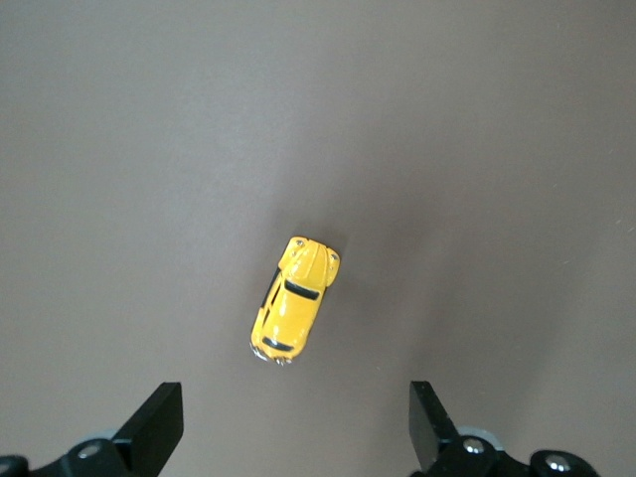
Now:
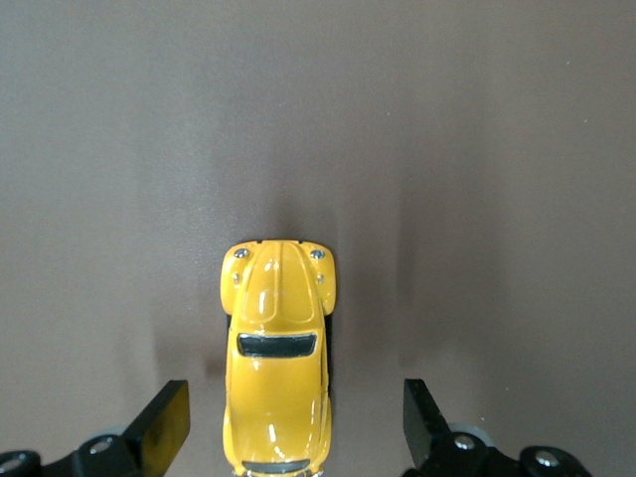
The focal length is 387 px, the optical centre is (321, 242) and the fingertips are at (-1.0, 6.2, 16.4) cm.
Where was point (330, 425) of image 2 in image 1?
[306, 338]
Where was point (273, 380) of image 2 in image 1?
[293, 305]
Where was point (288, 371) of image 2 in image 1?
[302, 303]
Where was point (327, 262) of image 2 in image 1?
[336, 263]
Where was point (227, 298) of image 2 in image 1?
[284, 261]
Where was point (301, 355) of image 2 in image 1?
[310, 299]
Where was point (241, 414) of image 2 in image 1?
[272, 314]
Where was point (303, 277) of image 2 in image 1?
[324, 265]
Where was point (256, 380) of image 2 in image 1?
[286, 302]
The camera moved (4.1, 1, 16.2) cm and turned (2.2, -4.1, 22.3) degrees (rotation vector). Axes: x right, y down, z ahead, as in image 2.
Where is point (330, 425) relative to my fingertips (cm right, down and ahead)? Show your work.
Match in image 1: (306, 338)
Lens distortion: small
Corrected for the turn = (306, 338) rotated by (-2.2, 4.1, -22.3) degrees = (374, 347)
Parallax in y = 347 - 425 = -78 px
Pixels from centre = 347 - 242 = 105 px
Depth = (focal length × move down - pixels from centre × move ahead) / parallax = (387 × 1 - 105 × 16.2) / (-78) = (387 - 1701) / (-78) = -1314 / (-78) = 16.8 cm
Right of the camera = (x - centre x) × depth / focal length = (330 - 321) × 16.8 / 387 = 0.4 cm
Down from the camera = (y - centre y) × depth / focal length = (425 - 242) × 16.8 / 387 = 7.9 cm
From the fingertips = (right, down, depth) - fingertips = (0.4, 7.9, 16.8) - (-1.0, 6.2, 16.4) = (1.4, 1.7, 0.4) cm
Between the fingers? no
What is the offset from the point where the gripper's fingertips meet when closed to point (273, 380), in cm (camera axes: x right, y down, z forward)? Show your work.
Match in image 1: (293, 305)
Lens distortion: small
Corrected for the turn = (293, 305) rotated by (-2.2, 4.1, -22.3) degrees = (349, 321)
Parallax in x = 349 - 273 = 76 px
Pixels from centre = 349 - 321 = 28 px
Depth = (focal length × move right - pixels from centre × move ahead) / parallax = (387 × 4.1 - 28 × 16.2) / 76 = (1586.7 - 453.6) / 76 = 1133.1 / 76 = 14.9 cm
Right of the camera = (x - centre x) × depth / focal length = (273 - 321) × 14.9 / 387 = -1.8 cm
Down from the camera = (y - centre y) × depth / focal length = (380 - 242) × 14.9 / 387 = 5.3 cm
From the fingertips = (right, down, depth) - fingertips = (-1.8, 5.3, 14.9) - (-1.0, 6.2, 16.4) = (-0.8, -0.9, -1.5) cm
Between the fingers? maybe
